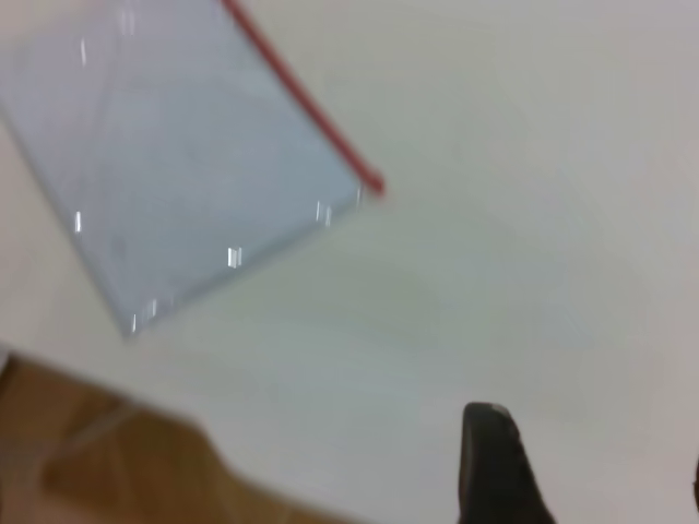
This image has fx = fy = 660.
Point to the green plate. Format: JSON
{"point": null}

